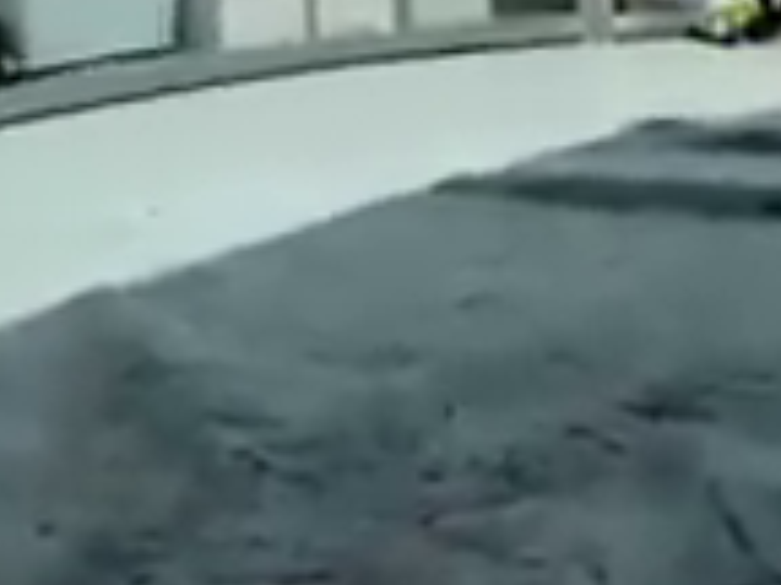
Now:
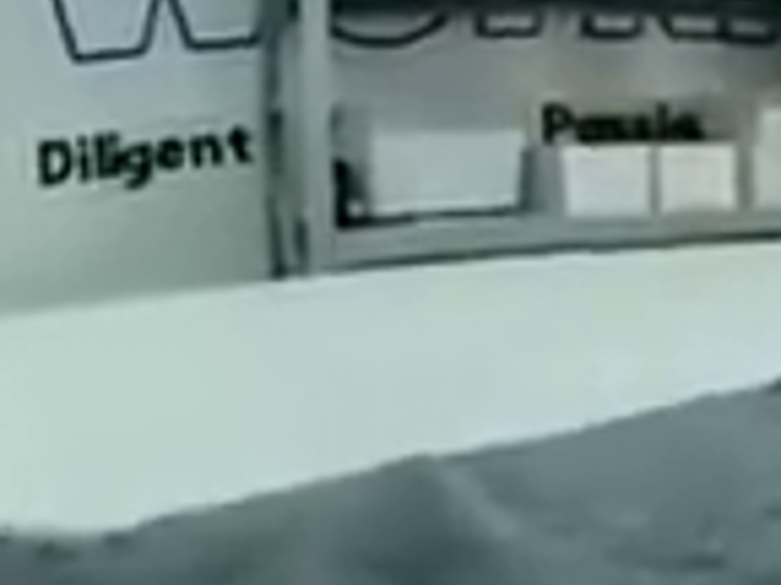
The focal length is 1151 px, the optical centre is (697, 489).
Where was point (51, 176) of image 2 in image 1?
out of view
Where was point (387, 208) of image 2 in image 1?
[41, 60]
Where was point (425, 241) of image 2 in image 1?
[80, 89]
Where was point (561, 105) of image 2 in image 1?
out of view
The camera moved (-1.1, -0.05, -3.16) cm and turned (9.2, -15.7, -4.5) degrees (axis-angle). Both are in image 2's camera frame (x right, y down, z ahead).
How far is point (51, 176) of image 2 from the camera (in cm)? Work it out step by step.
In image 1: out of view, so can't triangulate
Estimated depth ~ 234.1 cm
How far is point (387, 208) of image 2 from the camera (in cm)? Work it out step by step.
In image 1: (41, 60)
Lens distortion: too large to triangulate
Estimated depth ~ 245.4 cm
